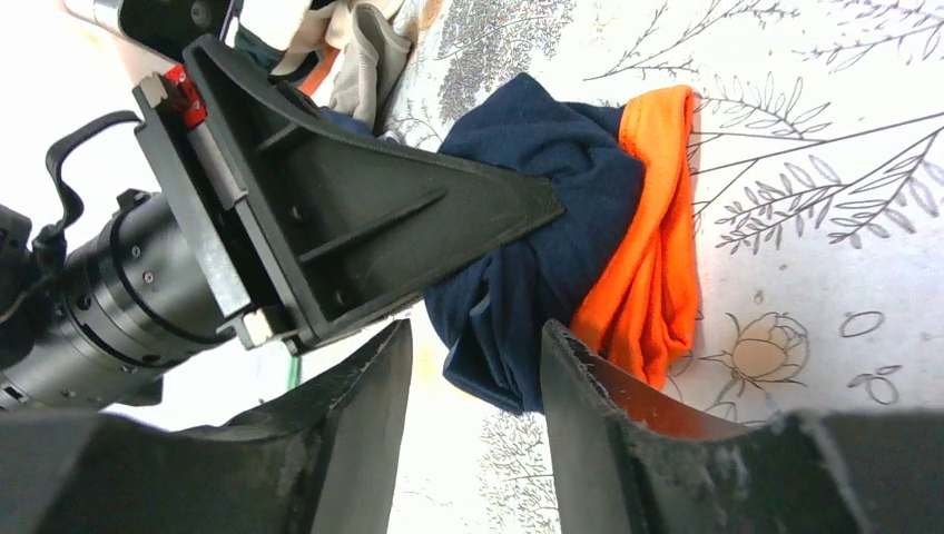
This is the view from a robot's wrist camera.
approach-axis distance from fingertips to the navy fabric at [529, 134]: 4 centimetres
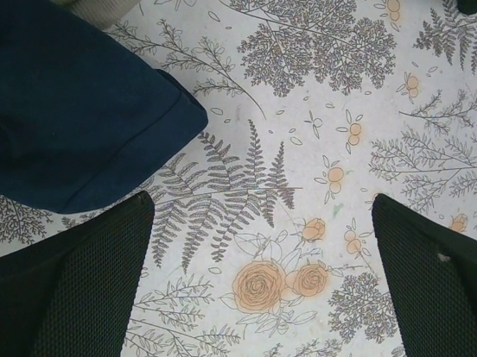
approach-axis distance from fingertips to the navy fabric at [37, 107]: 6 centimetres
